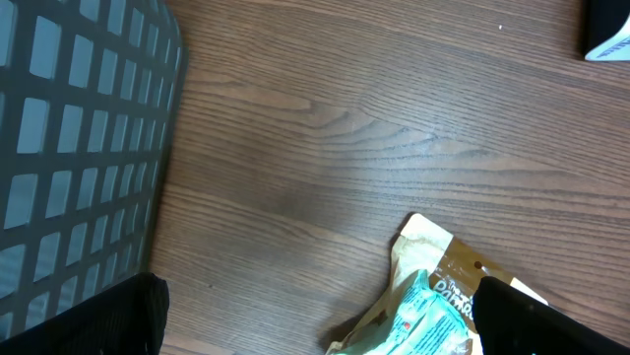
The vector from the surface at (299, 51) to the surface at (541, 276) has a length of 34.1 cm.
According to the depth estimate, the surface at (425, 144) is 32.4 cm from the camera.
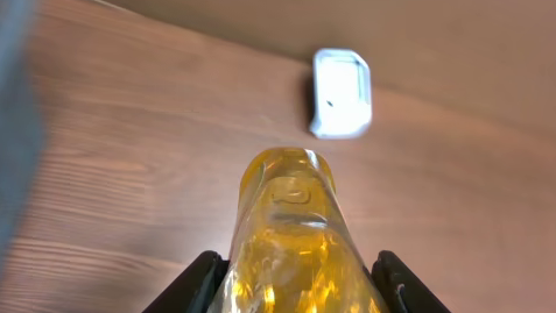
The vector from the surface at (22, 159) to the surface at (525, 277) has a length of 80.5 cm.
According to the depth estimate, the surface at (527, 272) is 68.1 cm from the camera.
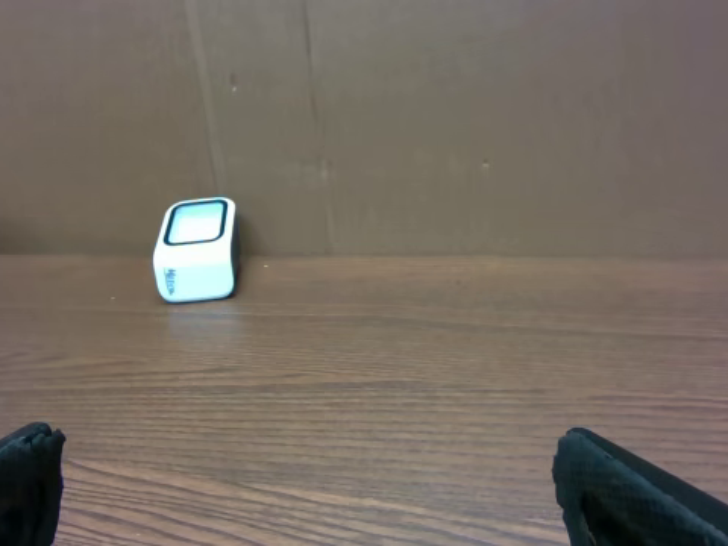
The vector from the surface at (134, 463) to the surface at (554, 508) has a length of 27.9 cm.
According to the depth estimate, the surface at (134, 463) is 33.9 cm from the camera.
